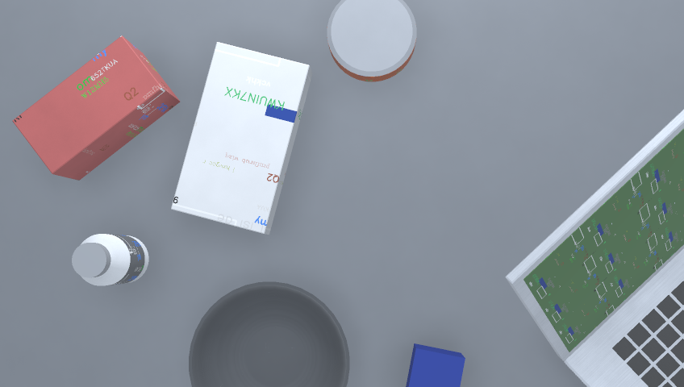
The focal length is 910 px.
What distance separates the box near (96, 110) from the camera, in centimeters? No need to be exact. Just the number. 82
Need to know the nearer one: point (577, 221) or the can near (372, 38). point (577, 221)
depth from camera for point (624, 372)
Answer in centimeters. No need to be exact. Just the number. 85
Estimate the distance from the camera to the bottle near (110, 260). Answer in centimeters. No need to be exact. Just the number. 79
Estimate the camera's range to point (366, 14). Answer in centimeters. No need to be exact. Just the number. 86
